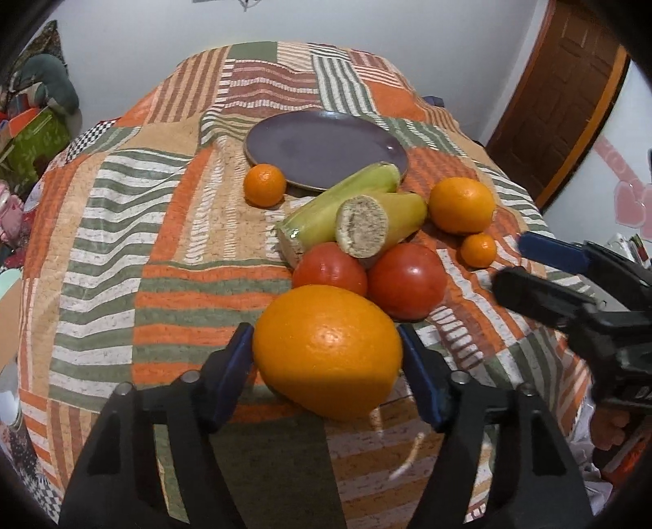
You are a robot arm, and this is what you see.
Give me the range from the camera to the spot at pixel 293,313. [m]
0.089
Is the spot at pixel 232,351 more than 0.03 m from where the picture was taken? Return a boolean.
True
Quick one: depth of the spot at pixel 424,185 in m?
0.254
